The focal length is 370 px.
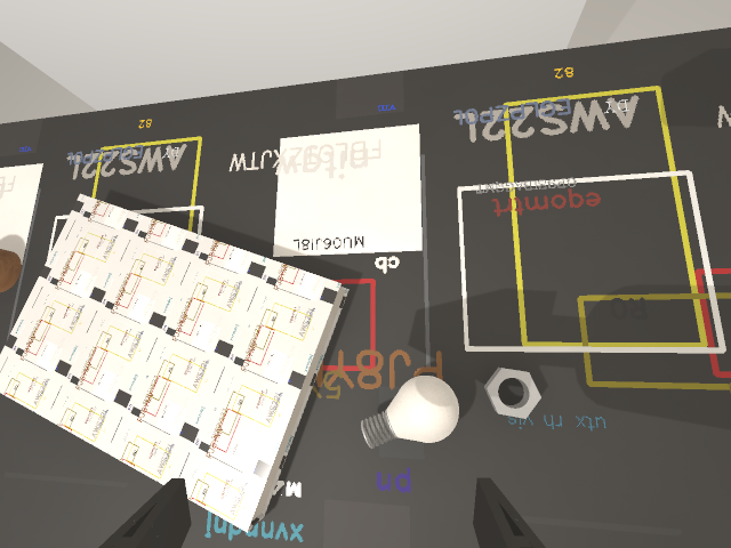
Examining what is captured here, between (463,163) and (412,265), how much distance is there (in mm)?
81

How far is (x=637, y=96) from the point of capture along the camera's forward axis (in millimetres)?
247

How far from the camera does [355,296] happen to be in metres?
0.254

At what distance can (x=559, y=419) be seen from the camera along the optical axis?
216 mm

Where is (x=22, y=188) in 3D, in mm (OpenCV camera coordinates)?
(-309, -77, 333)

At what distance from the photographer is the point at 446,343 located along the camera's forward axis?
23.7cm

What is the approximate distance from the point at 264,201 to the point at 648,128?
26.8 centimetres

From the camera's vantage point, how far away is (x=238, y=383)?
0.234m

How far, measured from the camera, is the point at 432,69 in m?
0.280

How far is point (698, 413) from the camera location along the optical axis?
20.4cm

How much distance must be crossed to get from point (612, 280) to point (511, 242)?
63mm

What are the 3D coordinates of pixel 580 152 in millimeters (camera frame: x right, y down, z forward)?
(143, -81, 246)

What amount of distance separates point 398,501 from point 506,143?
0.800ft

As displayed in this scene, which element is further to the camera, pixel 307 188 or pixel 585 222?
pixel 307 188

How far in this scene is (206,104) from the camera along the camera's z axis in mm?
314

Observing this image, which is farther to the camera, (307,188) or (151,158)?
(151,158)

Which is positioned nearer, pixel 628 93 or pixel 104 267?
pixel 628 93

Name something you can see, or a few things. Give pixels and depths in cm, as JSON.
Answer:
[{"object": "nut", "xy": [527, 399], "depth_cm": 21.2}, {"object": "book", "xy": [173, 353], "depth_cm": 24.7}, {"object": "bulb", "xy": [415, 413], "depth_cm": 19.8}]
